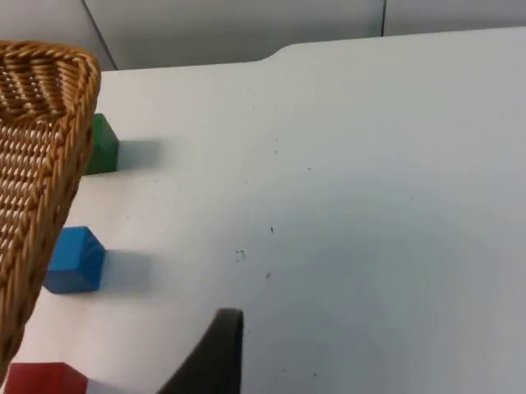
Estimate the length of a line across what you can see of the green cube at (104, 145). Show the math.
Actual size ≈ 6.2 cm
Endpoints: (101, 173), (108, 121)
Apparent size = √((108 - 101)² + (173 - 121)²) = 52 px
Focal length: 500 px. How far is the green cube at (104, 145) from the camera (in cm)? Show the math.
Depth = focal length × actual size / apparent size = 500 × 6.2 / 52 = 59.6 cm
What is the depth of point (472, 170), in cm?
55.0
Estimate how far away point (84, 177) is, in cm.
60.8
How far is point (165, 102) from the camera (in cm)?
66.5
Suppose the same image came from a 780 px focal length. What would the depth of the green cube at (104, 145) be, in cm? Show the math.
Depth = focal length × actual size / apparent size = 780 × 6.2 / 52 = 93.0 cm
